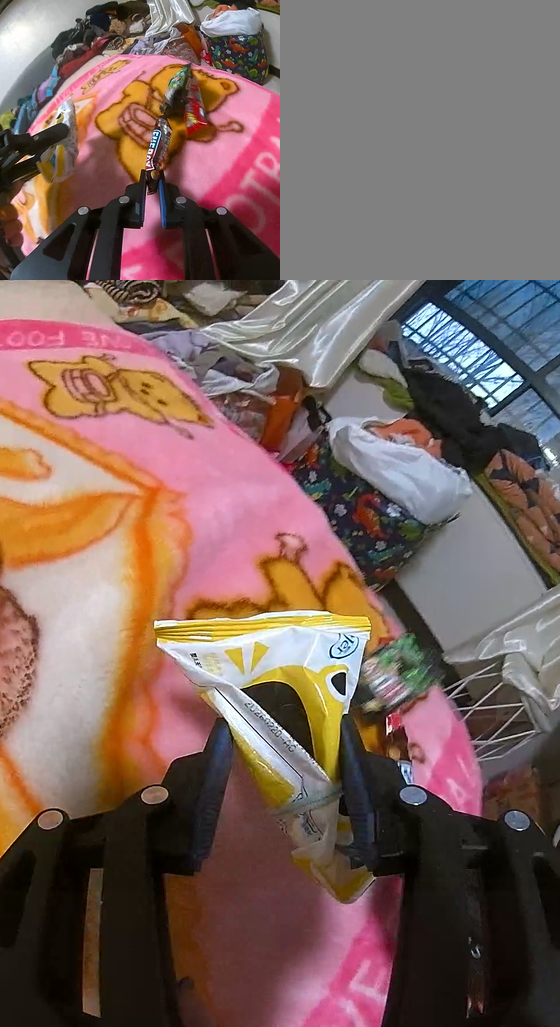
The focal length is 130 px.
(1) I'd like the distance from the camera to the blanket near [250, 137].
Solution: ~104 mm
(2) I'd like the distance from the camera to the dinosaur-print fabric bin near [236, 51].
Solution: ~535 mm
(3) I'd like the distance from the camera to the brown chocolate bar wrapper near [158, 144].
Solution: ~111 mm
(4) I'd like the distance from the camera to the green snack packet near [177, 84].
Solution: ~137 mm
